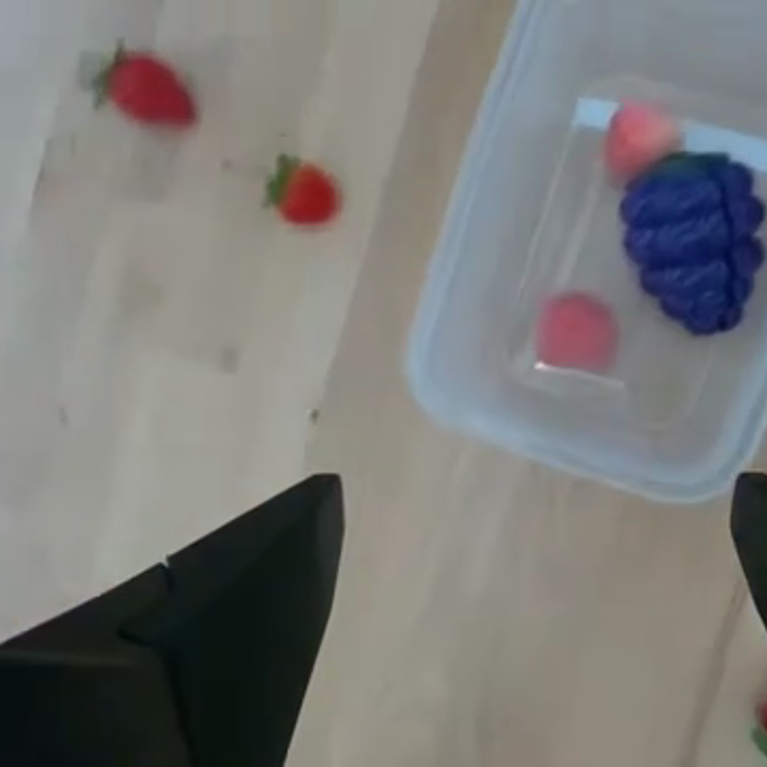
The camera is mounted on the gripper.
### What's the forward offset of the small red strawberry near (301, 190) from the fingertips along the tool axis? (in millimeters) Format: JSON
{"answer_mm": 213}

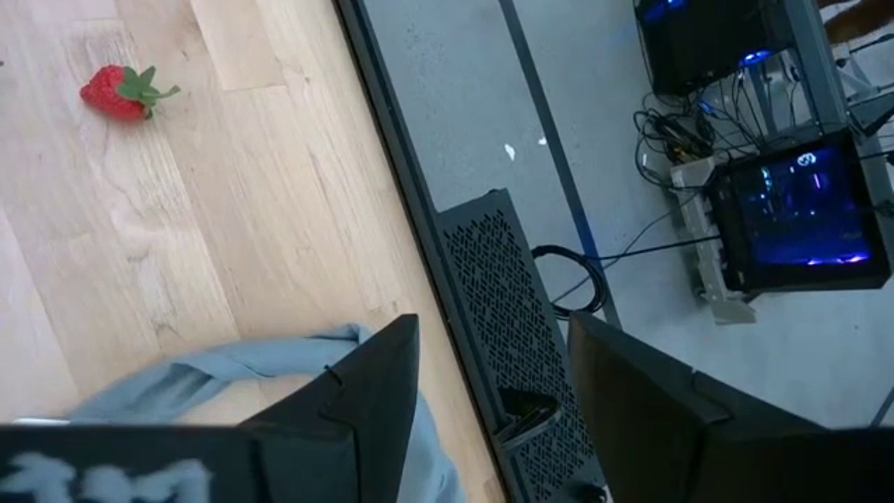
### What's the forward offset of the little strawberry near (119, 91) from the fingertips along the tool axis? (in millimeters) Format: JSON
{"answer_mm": 201}

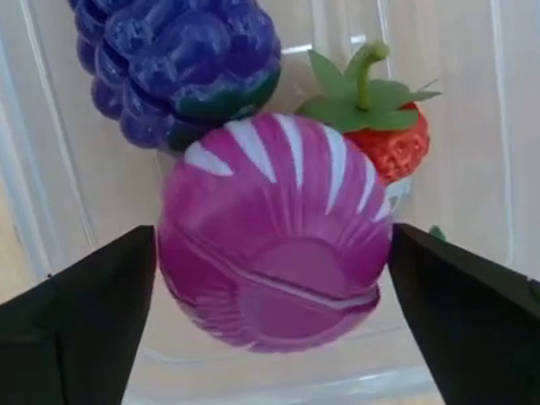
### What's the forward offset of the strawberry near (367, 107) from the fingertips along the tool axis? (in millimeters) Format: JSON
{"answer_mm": 19}

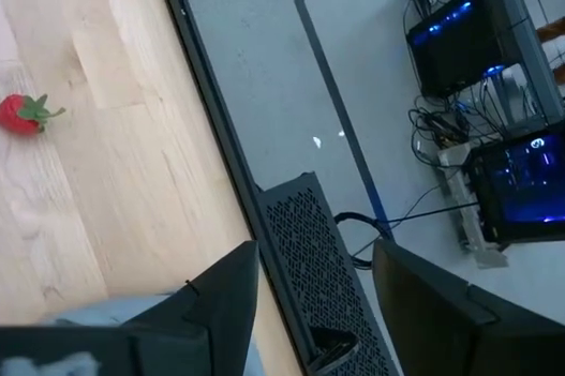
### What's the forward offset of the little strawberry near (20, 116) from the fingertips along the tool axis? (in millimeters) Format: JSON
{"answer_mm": 195}

